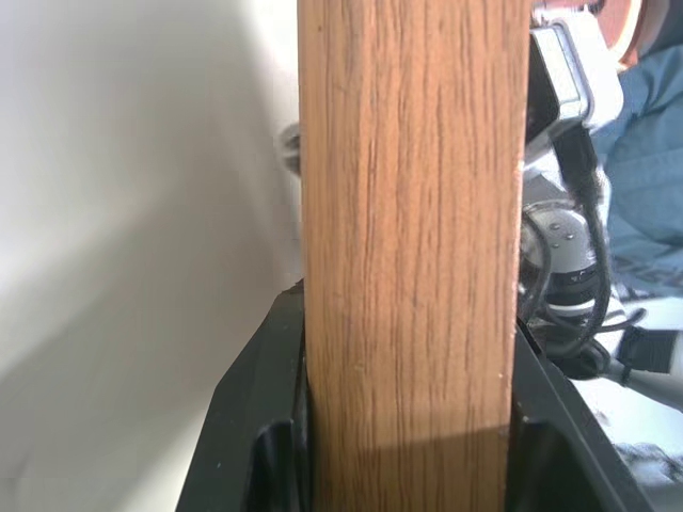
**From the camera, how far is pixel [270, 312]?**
The depth is 3in.

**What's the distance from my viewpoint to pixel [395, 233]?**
That's 2in.

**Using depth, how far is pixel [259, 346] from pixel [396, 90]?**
Best guess: 2in.

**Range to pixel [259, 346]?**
3in from the camera.

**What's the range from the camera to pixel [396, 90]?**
The camera is 2in from pixel [396, 90].

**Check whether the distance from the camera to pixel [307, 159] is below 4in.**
Yes

